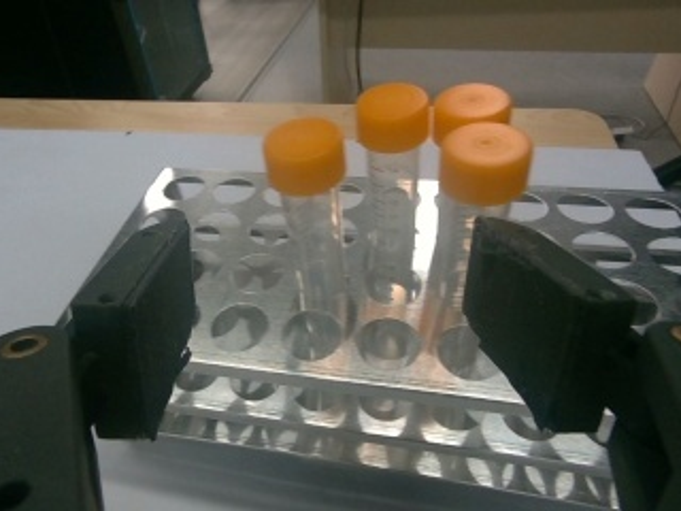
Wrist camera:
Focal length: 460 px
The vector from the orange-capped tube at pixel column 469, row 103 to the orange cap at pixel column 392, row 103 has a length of 2.1 cm.
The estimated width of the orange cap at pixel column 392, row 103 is 1.9 cm.
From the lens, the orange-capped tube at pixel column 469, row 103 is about 12.7 cm away.
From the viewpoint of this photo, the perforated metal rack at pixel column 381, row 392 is 13.1 cm away.
